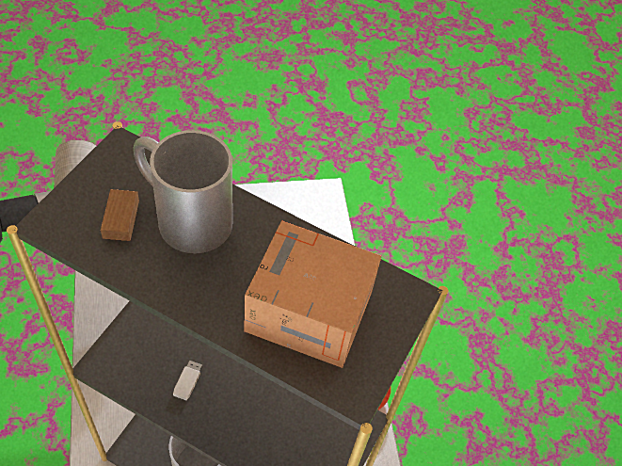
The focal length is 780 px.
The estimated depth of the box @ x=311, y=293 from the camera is 635 mm.
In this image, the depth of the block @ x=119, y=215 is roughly 724 mm.
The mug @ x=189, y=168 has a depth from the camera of 728 mm.
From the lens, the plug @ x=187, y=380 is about 968 mm away.
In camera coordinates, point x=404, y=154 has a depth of 2572 mm.
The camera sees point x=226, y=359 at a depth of 997 mm.
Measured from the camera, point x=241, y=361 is 672 mm away.
